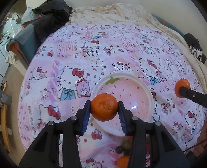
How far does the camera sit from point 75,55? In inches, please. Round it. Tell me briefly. Somewhere near 12 inches.
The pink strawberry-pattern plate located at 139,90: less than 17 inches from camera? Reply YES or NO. YES
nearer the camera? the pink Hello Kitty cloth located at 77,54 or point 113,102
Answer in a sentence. I'd say point 113,102.
